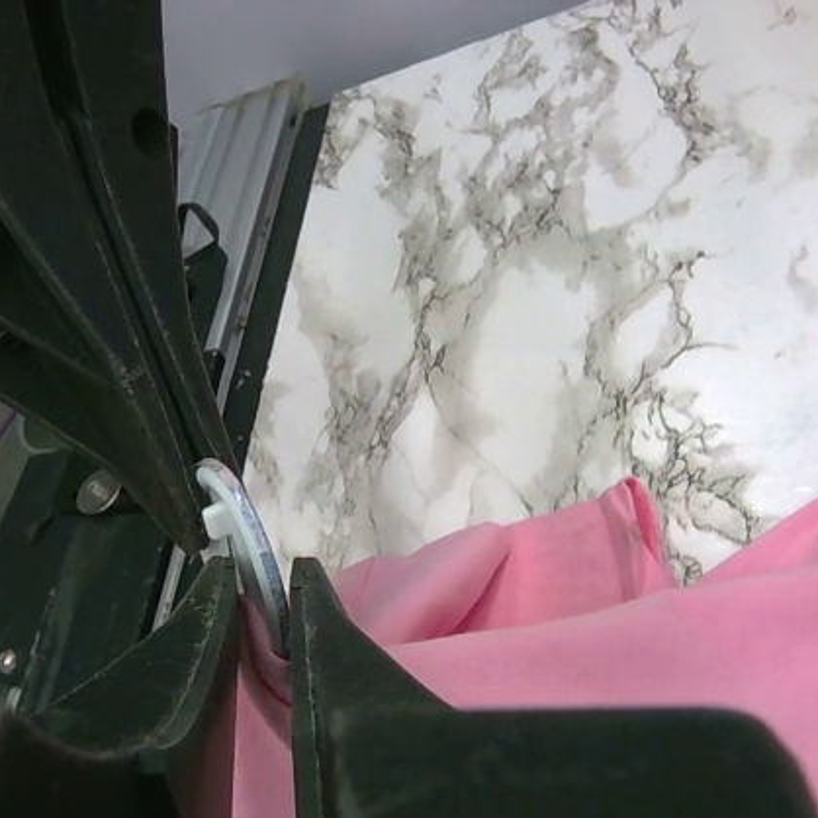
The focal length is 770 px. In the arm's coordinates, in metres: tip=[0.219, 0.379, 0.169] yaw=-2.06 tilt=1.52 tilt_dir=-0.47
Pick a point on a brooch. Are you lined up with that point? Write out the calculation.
Brooch: at (237, 513)
Going straight down, the gripper lands at: (269, 575)
Offset right in the picture ≈ 0.000 m
Offset up in the picture ≈ 0.007 m
Picture right, in the arm's axes = (cos(yaw), sin(yaw)) = (cos(-2.06), sin(-2.06)) = (-0.470, -0.883)
Picture up, in the arm's axes = (-sin(yaw), cos(yaw)) = (0.883, -0.470)
Move = offset right · picture right + offset up · picture up = 0.000 · (-0.470, -0.883) + 0.007 · (0.883, -0.470) = (0.006, -0.003) m
Target = tip + move = (0.219, 0.379) + (0.006, -0.003) = (0.225, 0.376) m
Length of the move = √(0.006² + (-0.003)²) = 0.007 m
Lined up (within 0.02 m)? 0.007 < 0.02, so yes
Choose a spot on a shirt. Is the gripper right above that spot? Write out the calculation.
Shirt: at (511, 662)
Going straight down, the gripper lands at: (269, 575)
Offset right in the picture ≈ 0.023 m
Offset up in the picture ≈ 0.035 m, after correcting for the viewing angle (in raw pixels, the point is below the landing spot)
Picture right, in the arm's axes = (cos(yaw), sin(yaw)) = (cos(-2.06), sin(-2.06)) = (-0.470, -0.883)
Picture up, in the arm's axes = (-sin(yaw), cos(yaw)) = (0.883, -0.470)
Move = offset right · picture right + offset up · picture up = 0.023 · (-0.470, -0.883) + 0.035 · (0.883, -0.470) = (0.020, -0.037) m
Target = tip + move = (0.219, 0.379) + (0.020, -0.037) = (0.239, 0.342) m
Length of the move = √(0.020² + (-0.037)²) = 0.042 m
Lined up (within 0.02 m)? 0.042 ≥ 0.02, so no
